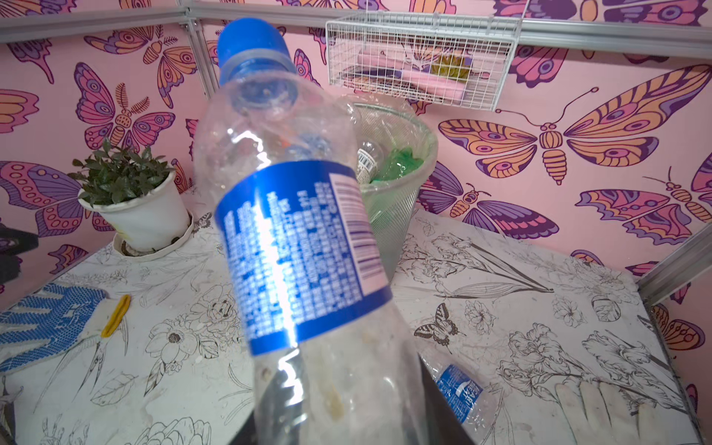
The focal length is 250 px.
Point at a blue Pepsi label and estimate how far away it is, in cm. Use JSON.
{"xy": [307, 272], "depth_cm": 6.1}
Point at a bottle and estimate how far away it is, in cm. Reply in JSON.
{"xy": [295, 142], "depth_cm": 7.1}
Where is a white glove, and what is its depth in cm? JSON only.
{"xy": [602, 425], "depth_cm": 35.7}
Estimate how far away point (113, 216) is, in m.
0.48
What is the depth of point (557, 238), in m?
0.57
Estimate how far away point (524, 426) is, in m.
0.36
